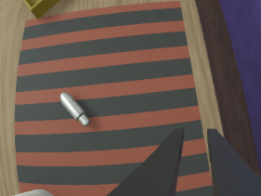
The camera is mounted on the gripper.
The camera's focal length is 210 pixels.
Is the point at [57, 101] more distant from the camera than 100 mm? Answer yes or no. yes
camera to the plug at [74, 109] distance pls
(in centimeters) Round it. roughly 27 cm
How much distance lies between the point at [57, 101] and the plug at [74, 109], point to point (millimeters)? roughly 40 mm
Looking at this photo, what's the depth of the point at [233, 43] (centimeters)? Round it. roughly 89 cm
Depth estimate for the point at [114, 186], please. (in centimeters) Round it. roughly 26 cm
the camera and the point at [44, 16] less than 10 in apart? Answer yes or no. no
